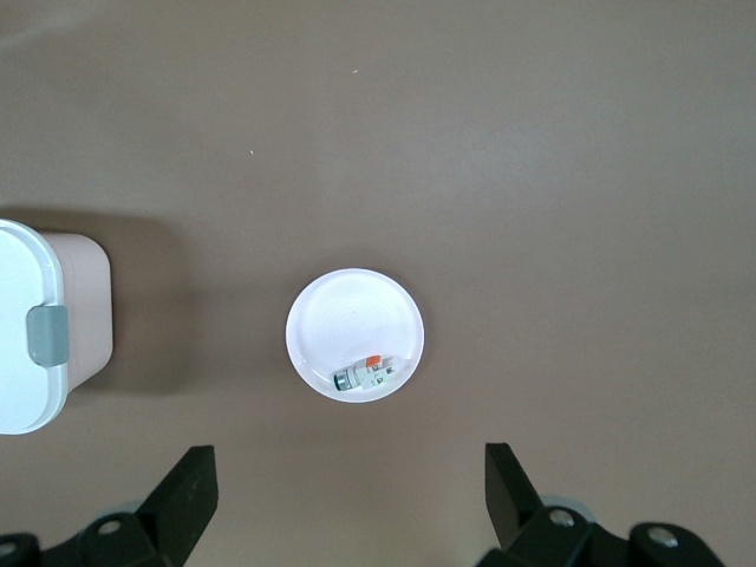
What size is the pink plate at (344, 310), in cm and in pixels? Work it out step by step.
Physical span ~ 18.4 cm
Edge pixels: (286, 336), (424, 336)
Span in pixels = 424 - 286 = 138 px
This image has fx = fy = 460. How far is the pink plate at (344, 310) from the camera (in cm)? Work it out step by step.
Distance from the camera = focal length * physical span / span in pixels = 460 * 18.4 / 138 = 61.3 cm
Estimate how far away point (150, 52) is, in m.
0.573
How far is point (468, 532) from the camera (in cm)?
67.3
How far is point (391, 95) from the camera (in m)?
0.574
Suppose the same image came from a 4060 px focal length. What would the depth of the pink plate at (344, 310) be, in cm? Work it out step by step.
Distance from the camera = focal length * physical span / span in pixels = 4060 * 18.4 / 138 = 541.3 cm
